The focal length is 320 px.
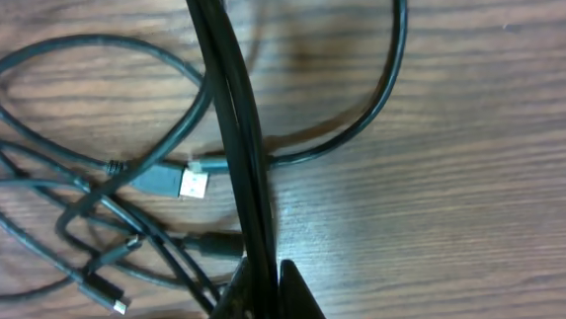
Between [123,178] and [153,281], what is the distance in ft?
0.249

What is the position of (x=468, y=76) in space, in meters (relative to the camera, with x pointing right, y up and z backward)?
(0.080, 0.036, -0.139)

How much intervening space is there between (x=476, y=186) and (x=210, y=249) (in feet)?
0.471

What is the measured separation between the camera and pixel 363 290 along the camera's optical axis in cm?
19.3

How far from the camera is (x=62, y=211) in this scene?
18.0cm

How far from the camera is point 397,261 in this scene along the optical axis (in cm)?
18.3

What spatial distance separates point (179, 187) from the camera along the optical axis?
16.3 cm

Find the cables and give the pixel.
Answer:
[225, 99]

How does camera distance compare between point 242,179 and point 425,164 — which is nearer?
point 242,179

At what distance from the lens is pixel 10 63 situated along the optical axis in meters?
0.146

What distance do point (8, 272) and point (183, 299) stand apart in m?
0.116

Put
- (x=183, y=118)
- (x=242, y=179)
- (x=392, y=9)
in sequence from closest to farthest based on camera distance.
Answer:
(x=242, y=179) → (x=392, y=9) → (x=183, y=118)

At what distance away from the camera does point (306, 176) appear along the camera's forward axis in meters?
0.163

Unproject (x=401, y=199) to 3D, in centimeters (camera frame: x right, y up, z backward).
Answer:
(6.1, -2.0, -16.6)

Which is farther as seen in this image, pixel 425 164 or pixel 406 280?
pixel 406 280

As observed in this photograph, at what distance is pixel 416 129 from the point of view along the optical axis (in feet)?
0.493

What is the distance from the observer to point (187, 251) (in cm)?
18.8
